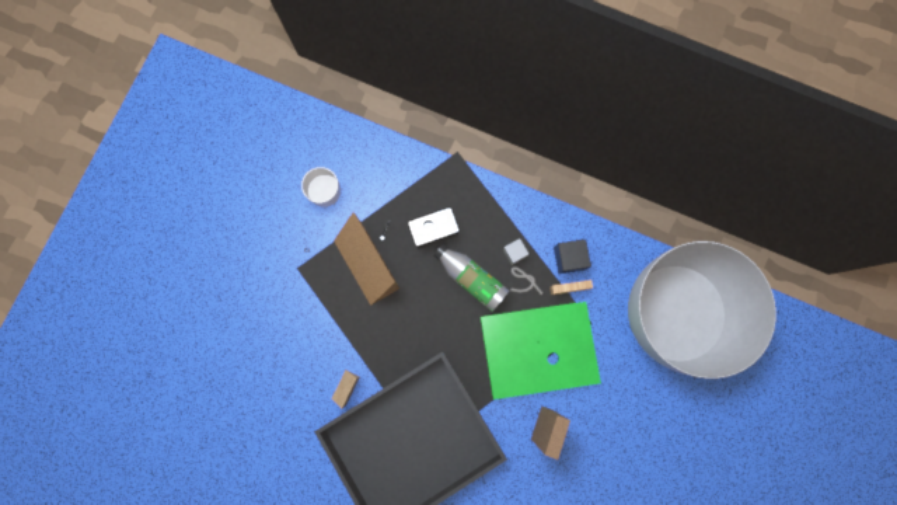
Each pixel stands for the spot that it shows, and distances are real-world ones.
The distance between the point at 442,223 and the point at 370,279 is 17 centimetres.
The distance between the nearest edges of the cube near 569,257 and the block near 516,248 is 5 centimetres.
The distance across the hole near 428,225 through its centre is 2 centimetres.
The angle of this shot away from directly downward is 9°.
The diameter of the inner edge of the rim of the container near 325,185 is 6 centimetres.
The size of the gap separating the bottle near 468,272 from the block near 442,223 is 1 centimetre.
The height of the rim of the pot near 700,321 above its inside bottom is 13 centimetres.
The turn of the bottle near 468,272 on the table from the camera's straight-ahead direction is 50°.
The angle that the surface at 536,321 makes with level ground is 0°.
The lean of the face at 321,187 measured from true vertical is 90°.
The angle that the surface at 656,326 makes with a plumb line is 90°.
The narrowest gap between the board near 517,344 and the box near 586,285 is 2 centimetres.
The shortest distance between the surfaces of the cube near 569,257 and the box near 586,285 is 2 centimetres.
